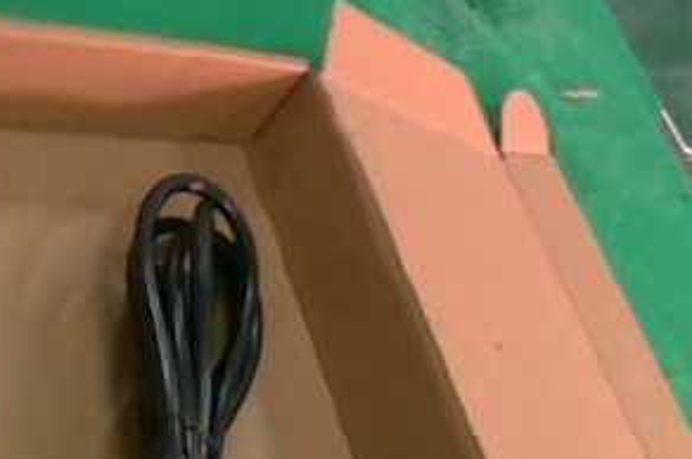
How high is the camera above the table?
approximately 10.5 inches

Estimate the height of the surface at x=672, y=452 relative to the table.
approximately 0.0 inches

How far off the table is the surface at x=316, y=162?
approximately 1.2 inches

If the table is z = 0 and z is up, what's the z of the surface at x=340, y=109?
approximately 1.9 inches

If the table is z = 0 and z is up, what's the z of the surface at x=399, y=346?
approximately 1.4 inches

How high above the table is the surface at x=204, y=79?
approximately 1.4 inches

